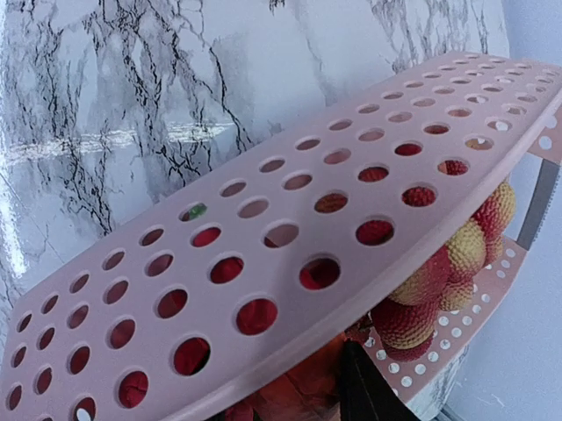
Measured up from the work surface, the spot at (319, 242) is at 11.1 cm.
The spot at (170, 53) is 0.0 cm above the work surface.
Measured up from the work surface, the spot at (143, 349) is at 10.8 cm.
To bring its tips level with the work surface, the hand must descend 9.5 cm.
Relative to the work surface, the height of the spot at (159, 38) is 0.0 cm.
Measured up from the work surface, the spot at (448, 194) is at 12.5 cm.
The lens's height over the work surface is 16.7 cm.
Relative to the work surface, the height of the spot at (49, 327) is 7.5 cm.
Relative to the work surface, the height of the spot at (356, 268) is 12.4 cm.
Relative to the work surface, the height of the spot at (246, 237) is 9.5 cm.
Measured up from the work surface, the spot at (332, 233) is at 11.1 cm.
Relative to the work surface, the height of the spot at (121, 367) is 10.9 cm.
